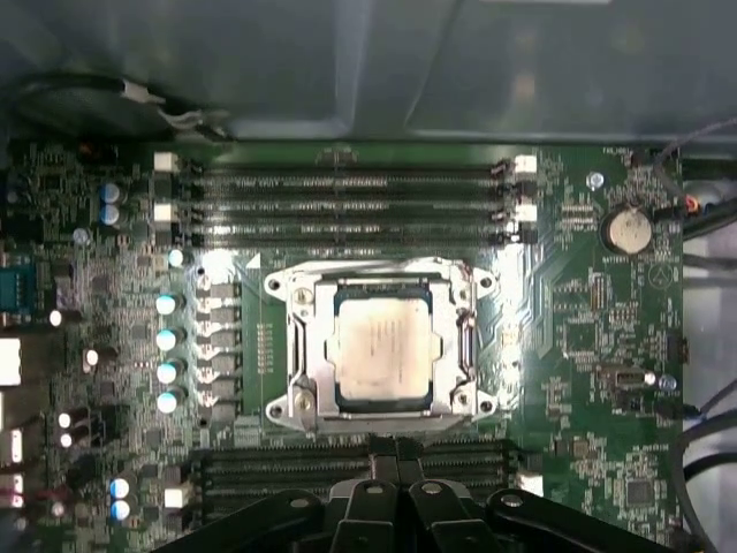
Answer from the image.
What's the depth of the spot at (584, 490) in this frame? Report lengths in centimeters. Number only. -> 21.3
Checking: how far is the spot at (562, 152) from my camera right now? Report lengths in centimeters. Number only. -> 21.1
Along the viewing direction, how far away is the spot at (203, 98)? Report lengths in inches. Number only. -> 6.5
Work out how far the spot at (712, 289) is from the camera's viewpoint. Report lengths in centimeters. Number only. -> 23.3
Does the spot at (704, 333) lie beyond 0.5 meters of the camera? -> No.
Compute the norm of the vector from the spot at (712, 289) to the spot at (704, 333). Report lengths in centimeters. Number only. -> 2.3
